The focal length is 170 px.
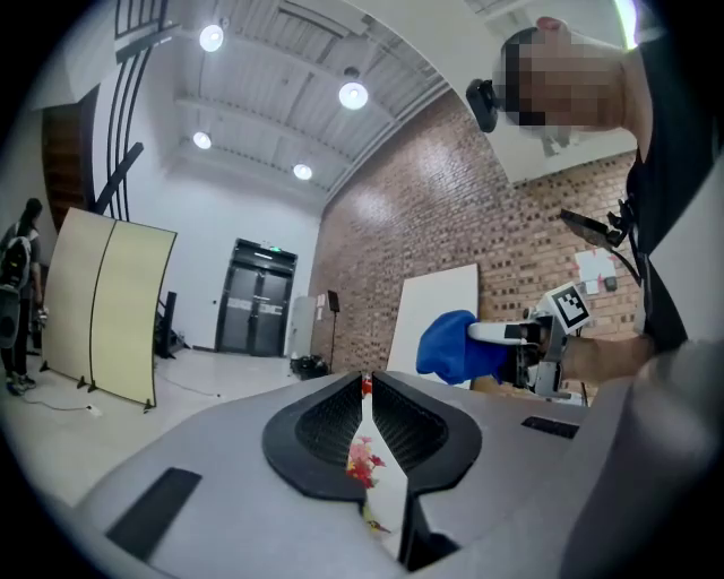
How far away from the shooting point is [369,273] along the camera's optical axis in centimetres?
282.1

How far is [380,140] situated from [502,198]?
3.771 meters

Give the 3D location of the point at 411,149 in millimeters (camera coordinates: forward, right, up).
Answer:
(2598, 808, 2545)

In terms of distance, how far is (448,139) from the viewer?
193.2 centimetres

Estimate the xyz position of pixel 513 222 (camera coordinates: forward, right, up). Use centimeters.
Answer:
(121.1, 131.0, 59.3)

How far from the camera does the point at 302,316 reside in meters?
4.264

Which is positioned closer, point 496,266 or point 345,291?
point 496,266

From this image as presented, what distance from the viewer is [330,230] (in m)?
4.756

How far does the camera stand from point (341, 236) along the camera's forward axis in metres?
4.067

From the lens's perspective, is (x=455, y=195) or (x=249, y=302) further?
(x=249, y=302)

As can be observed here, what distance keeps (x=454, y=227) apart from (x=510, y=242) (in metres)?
0.641

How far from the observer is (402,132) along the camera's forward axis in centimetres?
298.5

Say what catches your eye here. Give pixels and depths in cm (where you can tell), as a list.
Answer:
- blue cloth (451, 345): 21.4 cm
- flowers (364, 458)

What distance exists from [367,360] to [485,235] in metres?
2.187

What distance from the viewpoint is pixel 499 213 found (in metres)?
1.322

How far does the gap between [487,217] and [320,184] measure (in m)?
5.928

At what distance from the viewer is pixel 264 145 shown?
3.795 metres
